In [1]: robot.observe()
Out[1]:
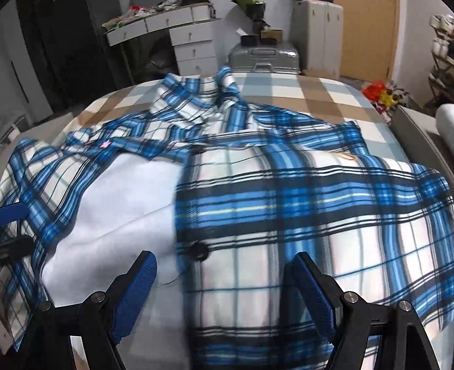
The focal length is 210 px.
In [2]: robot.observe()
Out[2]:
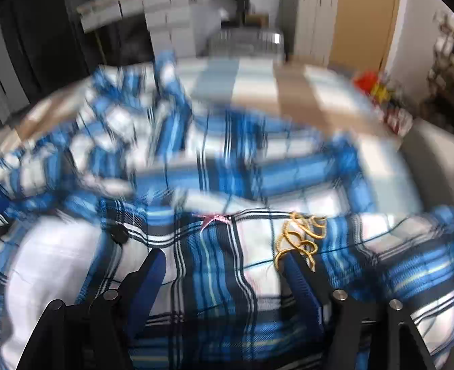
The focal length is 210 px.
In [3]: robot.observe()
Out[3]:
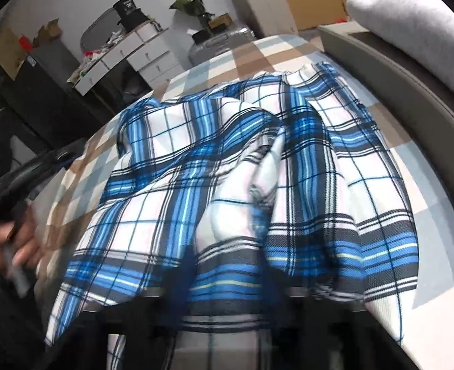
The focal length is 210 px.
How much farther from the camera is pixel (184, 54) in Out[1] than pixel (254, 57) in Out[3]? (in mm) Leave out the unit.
985

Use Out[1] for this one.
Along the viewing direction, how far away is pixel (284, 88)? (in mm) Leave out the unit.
397

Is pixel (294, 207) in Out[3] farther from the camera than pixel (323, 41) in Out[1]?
No.

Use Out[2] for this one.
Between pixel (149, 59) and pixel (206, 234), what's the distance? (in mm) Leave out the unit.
1689

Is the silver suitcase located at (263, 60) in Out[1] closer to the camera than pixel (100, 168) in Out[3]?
No.

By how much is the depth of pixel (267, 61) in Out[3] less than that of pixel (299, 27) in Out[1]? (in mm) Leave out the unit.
841

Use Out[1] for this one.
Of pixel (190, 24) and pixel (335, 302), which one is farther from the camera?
pixel (190, 24)

